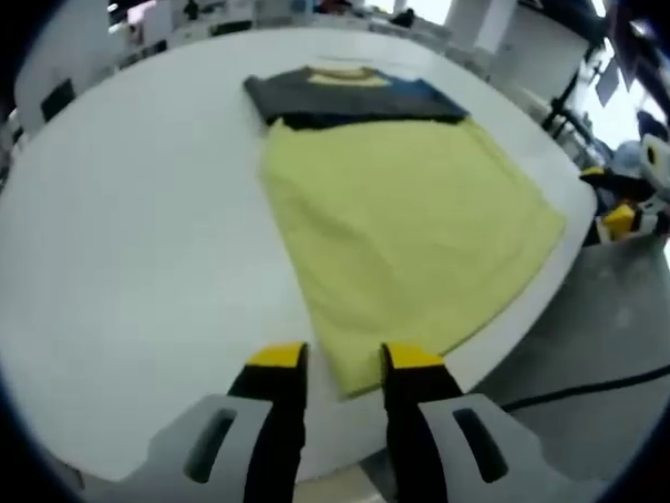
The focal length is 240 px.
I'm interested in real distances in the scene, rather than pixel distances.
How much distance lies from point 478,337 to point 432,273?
0.198 ft

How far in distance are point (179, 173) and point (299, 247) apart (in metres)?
0.138

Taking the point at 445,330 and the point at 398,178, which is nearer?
the point at 445,330

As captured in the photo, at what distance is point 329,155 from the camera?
20.0 centimetres

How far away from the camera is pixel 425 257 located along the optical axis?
0.161m

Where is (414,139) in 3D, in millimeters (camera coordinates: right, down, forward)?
(93, -131, 242)

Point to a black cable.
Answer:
(599, 388)

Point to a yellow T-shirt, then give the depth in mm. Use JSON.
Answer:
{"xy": [411, 218], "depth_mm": 177}

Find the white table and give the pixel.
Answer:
(123, 264)

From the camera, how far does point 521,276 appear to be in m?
0.168

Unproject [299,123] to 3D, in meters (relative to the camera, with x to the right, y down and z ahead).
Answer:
(-0.037, -0.132, 0.216)

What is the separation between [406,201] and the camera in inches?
7.30

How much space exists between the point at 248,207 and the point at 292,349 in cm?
10.8

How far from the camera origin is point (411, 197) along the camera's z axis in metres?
0.189

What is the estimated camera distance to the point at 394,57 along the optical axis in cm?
49.0

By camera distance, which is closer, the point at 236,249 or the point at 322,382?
the point at 322,382

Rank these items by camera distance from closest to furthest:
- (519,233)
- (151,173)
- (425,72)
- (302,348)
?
(302,348) → (151,173) → (519,233) → (425,72)

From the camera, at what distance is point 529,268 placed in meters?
0.175

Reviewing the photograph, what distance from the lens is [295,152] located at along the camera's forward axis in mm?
195

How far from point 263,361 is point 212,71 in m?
0.494
